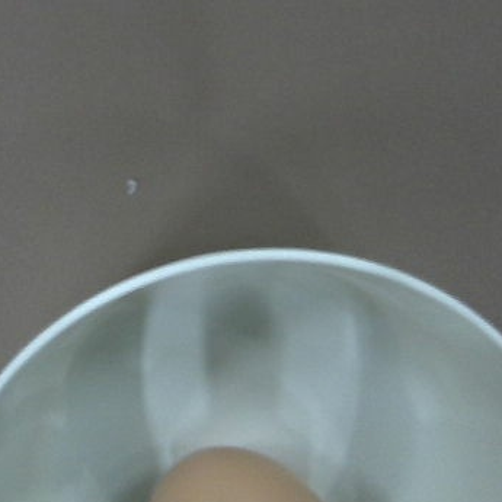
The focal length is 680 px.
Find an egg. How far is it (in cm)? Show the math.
Position in the image: (220, 491)
Opposite edges: (153, 491), (310, 491)
Apparent span = 310 − 153 = 157 px
Actual span ≈ 3.6 cm
Depth = focal length × actual span ÷ apparent span = 680 × 3.6 ÷ 157 = 15.6 cm
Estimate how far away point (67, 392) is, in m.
0.163
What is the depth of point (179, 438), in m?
0.169
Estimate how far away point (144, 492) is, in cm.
16.9
